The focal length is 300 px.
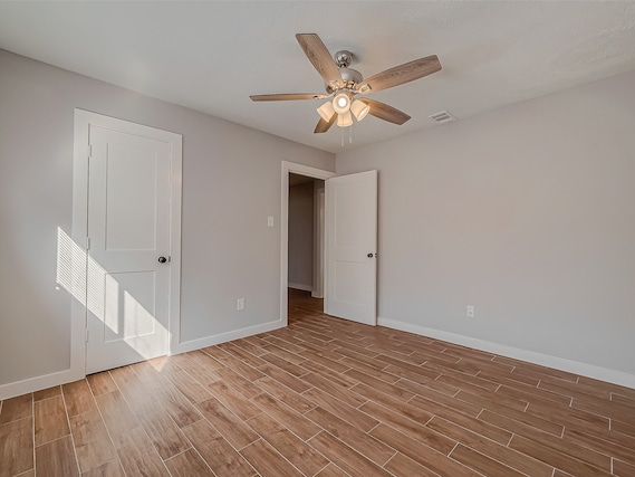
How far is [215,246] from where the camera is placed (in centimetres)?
325

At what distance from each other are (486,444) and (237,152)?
3.36m

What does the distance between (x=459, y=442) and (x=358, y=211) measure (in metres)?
2.91

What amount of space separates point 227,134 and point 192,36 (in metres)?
1.39

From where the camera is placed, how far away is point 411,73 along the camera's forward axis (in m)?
1.83

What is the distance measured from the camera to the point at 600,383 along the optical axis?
2391mm

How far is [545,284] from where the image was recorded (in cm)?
273

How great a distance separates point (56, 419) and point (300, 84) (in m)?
2.97

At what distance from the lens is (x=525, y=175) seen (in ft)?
9.34

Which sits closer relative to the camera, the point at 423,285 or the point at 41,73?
the point at 41,73

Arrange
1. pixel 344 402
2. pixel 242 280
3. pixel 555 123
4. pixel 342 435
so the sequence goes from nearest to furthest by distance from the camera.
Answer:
pixel 342 435 → pixel 344 402 → pixel 555 123 → pixel 242 280

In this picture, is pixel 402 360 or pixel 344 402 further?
pixel 402 360

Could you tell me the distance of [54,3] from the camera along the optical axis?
174 cm

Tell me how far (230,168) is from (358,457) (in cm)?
292

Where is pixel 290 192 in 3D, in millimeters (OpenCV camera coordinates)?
(-622, -1073, 6952)

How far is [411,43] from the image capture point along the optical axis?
79.0 inches

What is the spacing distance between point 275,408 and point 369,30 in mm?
2573

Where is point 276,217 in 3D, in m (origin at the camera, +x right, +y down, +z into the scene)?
(-0.53, -0.27, 3.80)

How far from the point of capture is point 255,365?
271 centimetres

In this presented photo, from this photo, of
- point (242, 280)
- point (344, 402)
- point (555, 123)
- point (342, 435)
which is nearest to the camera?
point (342, 435)

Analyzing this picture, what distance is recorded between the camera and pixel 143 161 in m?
2.77

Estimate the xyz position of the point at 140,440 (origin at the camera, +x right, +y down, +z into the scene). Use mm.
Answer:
(-1022, 1165, 1720)

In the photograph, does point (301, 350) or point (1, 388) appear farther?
point (301, 350)
